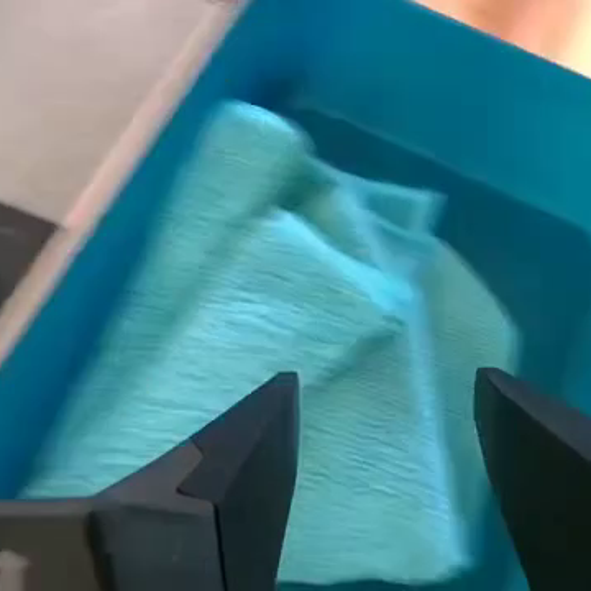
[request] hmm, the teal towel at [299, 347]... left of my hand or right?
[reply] left
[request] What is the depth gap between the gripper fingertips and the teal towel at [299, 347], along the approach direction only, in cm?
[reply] 5.4 cm
